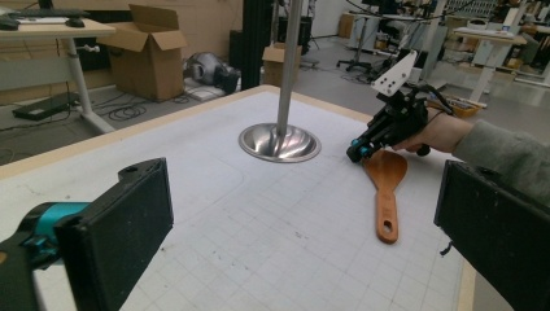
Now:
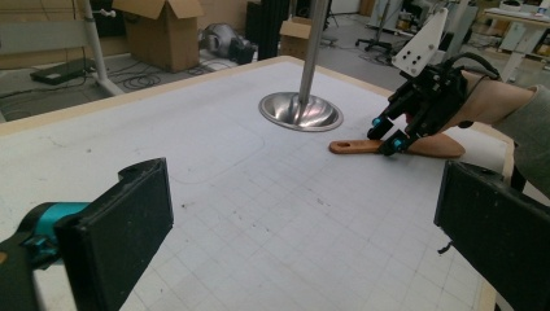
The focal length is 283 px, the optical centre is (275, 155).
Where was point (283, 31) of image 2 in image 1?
[265, 57]
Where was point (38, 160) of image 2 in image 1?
[14, 210]
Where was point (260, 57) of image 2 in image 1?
[243, 84]
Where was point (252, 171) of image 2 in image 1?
[231, 208]
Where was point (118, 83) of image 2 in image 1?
[103, 115]
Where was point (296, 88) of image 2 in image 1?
[274, 119]
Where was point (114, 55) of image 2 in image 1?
[99, 87]
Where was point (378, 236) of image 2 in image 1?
[355, 267]
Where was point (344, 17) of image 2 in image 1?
[324, 40]
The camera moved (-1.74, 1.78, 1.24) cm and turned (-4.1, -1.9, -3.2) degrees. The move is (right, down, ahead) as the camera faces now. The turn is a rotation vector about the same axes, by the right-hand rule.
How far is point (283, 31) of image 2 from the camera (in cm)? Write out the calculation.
In image 1: (265, 57)
Lens distortion: small
Corrected for the turn = (265, 57) rotated by (4.1, 1.9, 3.2) degrees = (280, 34)
Shift in x = 280 − 283 = -3 px, too small to triangulate
Depth by eye ≈ 262.7 cm
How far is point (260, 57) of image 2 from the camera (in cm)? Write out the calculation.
In image 1: (243, 84)
Lens distortion: small
Corrected for the turn = (243, 84) rotated by (4.1, 1.9, 3.2) degrees = (257, 61)
Shift in y = 61 − 57 = 4 px, too small to triangulate
Depth by eye ≈ 164.4 cm
